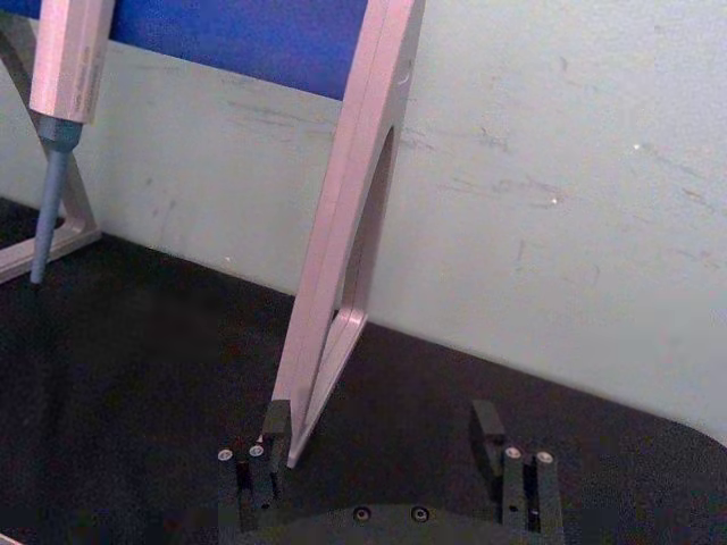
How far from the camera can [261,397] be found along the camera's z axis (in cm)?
31.2

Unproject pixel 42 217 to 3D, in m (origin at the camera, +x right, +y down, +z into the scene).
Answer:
(-0.181, -0.031, 0.252)

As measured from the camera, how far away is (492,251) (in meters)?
0.37

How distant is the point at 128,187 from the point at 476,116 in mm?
334

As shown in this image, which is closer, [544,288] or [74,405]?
[74,405]

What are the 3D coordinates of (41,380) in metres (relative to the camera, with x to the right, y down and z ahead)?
(-0.207, 0.070, 0.288)

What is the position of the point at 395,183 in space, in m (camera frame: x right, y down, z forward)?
(0.029, -0.073, 0.364)

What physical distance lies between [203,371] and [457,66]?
0.28 metres

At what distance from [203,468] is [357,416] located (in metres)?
0.11

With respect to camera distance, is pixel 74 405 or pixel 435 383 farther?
pixel 435 383

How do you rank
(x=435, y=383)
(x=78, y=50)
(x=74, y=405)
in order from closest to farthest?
(x=78, y=50)
(x=74, y=405)
(x=435, y=383)

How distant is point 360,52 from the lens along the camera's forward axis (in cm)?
20.8

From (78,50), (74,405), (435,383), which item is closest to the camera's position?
(78,50)

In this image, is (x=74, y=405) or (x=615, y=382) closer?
(x=74, y=405)

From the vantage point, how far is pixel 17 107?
0.43m

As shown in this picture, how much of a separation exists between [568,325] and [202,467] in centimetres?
30.1

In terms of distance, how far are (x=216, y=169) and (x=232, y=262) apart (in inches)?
3.63

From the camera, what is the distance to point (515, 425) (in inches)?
13.35

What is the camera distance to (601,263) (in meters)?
0.35

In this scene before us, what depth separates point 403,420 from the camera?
12.65 inches

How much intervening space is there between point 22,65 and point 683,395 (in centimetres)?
58.3

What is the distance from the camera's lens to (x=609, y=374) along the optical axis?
38.6cm

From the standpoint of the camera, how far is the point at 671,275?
340mm
